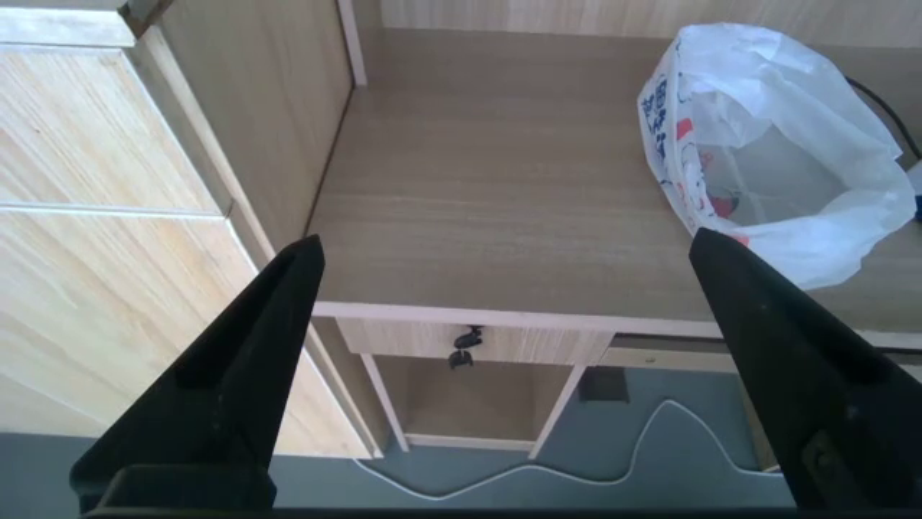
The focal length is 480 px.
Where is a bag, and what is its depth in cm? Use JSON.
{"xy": [772, 152], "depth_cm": 55.7}
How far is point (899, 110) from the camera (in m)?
0.616
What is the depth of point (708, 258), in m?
0.118
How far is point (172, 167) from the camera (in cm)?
31.8
